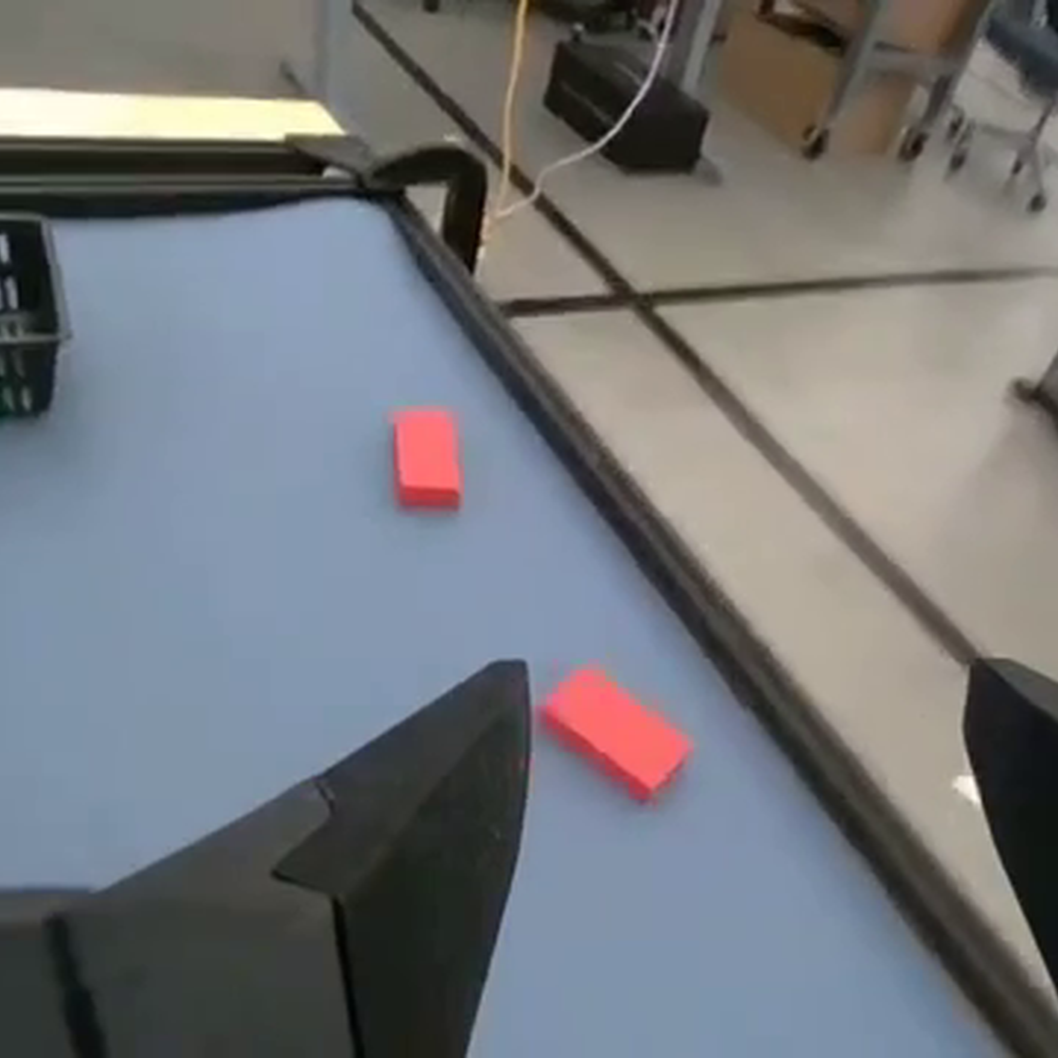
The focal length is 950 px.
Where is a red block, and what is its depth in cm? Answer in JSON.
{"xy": [615, 733], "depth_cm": 38.9}
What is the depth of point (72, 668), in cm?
35.7
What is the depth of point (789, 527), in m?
1.880
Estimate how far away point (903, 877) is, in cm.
38.5
